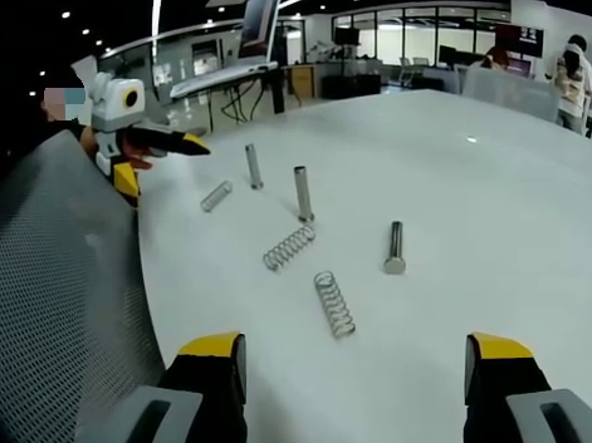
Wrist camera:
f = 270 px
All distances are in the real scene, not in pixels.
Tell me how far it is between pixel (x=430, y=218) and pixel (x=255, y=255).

0.18 metres.

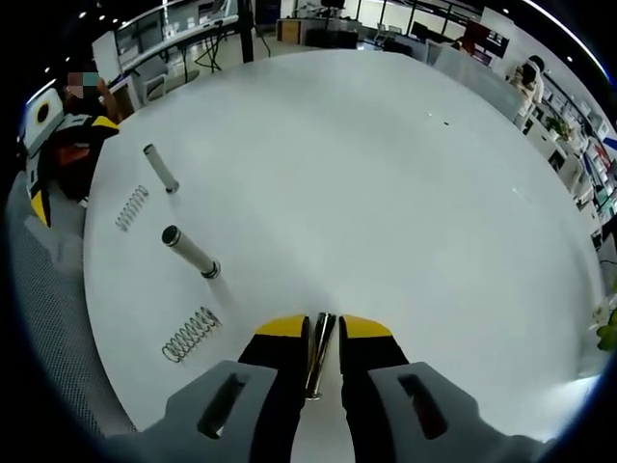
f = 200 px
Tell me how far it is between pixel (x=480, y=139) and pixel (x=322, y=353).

0.46 metres.

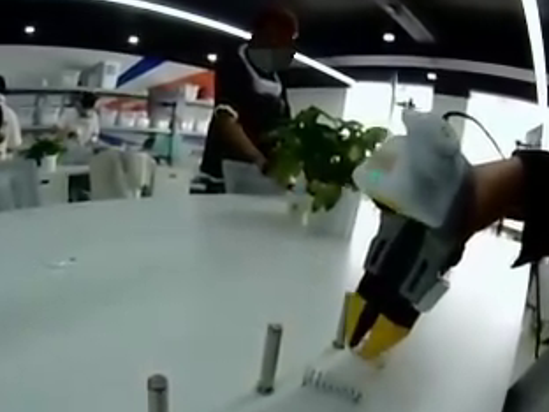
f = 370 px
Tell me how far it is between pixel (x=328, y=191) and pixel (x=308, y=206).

0.10 metres.

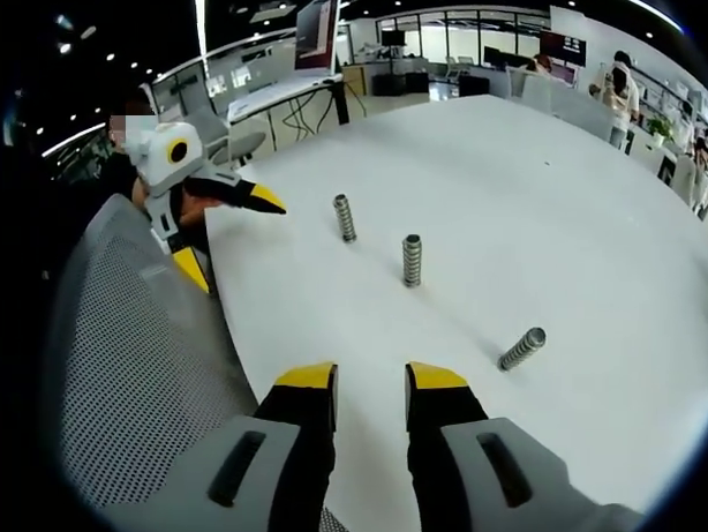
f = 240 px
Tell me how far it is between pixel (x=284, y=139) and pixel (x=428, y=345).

2.94 metres.

